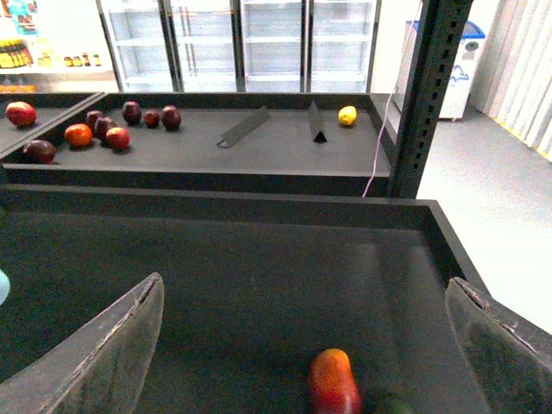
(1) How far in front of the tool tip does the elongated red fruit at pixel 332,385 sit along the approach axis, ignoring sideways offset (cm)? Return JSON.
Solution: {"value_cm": 19.6}
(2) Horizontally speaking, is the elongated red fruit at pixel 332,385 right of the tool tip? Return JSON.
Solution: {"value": true}
